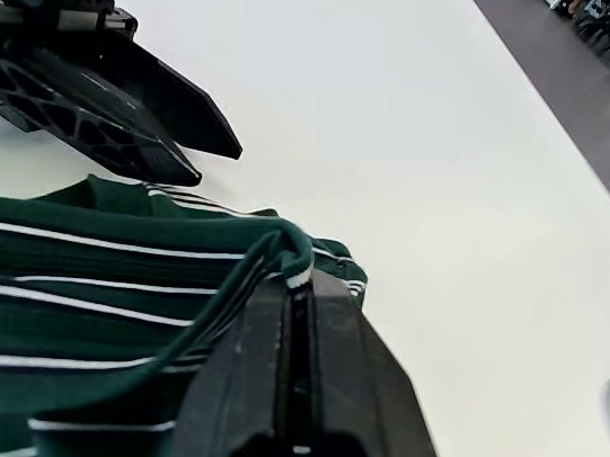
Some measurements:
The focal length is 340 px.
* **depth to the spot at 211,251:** 0.121 m
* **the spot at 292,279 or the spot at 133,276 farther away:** the spot at 133,276
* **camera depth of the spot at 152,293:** 0.121 m
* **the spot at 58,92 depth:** 0.133 m
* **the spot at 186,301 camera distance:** 0.119 m
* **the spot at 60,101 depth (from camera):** 0.135 m
